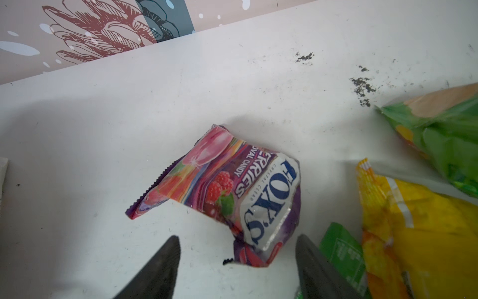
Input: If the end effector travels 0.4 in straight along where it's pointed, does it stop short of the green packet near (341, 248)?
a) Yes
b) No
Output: a
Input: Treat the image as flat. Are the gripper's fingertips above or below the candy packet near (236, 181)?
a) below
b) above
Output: a
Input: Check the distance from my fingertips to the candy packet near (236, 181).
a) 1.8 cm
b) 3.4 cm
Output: b
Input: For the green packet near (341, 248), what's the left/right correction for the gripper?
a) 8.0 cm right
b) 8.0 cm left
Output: a
